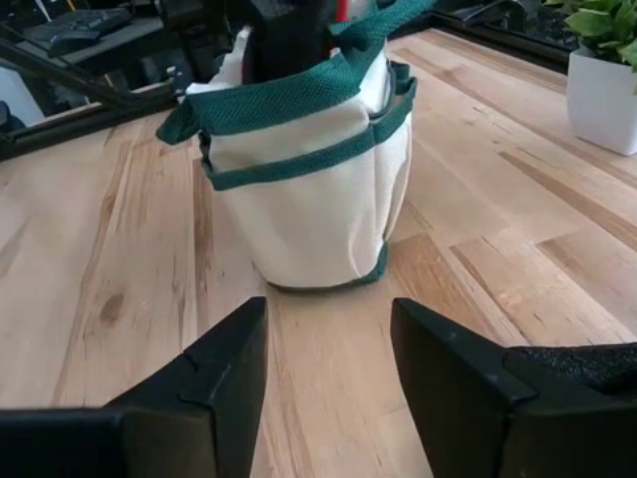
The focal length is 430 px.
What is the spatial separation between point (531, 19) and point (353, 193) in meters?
0.532

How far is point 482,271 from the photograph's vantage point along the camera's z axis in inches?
10.73

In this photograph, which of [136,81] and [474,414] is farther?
[136,81]

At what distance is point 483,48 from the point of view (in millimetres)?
582

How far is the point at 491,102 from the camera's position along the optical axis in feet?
1.482

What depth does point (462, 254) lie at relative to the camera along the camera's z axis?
0.288m

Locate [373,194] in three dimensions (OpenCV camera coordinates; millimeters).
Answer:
(29, -24, 236)

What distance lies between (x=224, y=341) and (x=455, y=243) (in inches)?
9.66

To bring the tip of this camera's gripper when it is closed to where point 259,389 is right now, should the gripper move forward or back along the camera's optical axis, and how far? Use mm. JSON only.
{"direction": "back", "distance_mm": 19}

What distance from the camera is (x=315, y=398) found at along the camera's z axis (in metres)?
0.226

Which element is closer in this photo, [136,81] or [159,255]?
[159,255]

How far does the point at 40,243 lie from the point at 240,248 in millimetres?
235

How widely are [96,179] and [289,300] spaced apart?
36.6cm

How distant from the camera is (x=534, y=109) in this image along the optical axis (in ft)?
1.385

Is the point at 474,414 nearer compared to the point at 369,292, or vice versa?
the point at 474,414

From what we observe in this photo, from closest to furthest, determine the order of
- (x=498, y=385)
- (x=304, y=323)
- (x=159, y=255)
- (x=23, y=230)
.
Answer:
(x=498, y=385) → (x=304, y=323) → (x=159, y=255) → (x=23, y=230)

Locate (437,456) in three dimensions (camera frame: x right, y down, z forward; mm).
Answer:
(23, 41, 83)

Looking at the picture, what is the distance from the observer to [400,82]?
0.849ft

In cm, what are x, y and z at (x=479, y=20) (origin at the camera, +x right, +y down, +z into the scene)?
(23.2, -31.5, 63.2)

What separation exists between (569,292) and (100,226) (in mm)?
404

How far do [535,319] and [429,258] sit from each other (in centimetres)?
7.6

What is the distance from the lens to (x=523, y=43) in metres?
0.542

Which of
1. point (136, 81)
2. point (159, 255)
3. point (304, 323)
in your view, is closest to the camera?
point (304, 323)

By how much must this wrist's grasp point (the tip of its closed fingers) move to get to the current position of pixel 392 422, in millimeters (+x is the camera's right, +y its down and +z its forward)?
(30, 69, 98)

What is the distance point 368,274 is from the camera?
0.901ft

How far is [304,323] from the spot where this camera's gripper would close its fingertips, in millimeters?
162

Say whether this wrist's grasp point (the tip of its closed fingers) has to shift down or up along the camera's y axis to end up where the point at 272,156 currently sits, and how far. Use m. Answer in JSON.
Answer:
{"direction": "up", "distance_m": 0.060}
